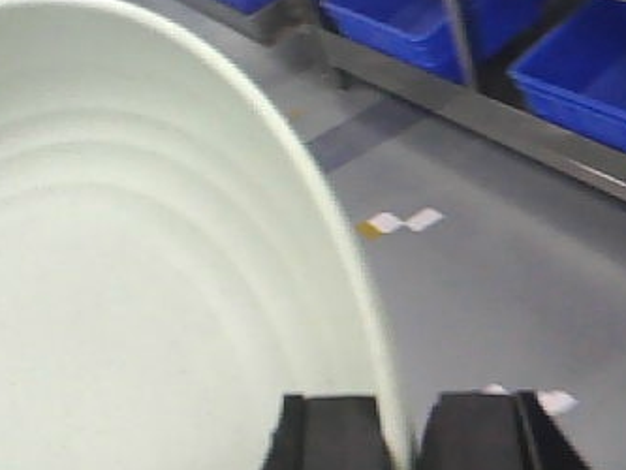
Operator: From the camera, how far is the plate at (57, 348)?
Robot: 0.7 feet.
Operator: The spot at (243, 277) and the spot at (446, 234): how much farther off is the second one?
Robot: 5.4 feet.
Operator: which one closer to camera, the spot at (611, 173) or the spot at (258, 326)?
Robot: The spot at (258, 326).
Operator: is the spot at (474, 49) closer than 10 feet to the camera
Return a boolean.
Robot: True
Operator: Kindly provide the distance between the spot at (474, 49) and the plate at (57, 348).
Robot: 5.5 feet.
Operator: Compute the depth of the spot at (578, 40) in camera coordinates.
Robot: 5.5 feet.
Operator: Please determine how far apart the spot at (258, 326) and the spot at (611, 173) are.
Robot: 4.8 feet.
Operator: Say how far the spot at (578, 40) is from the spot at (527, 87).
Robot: 0.5 feet.
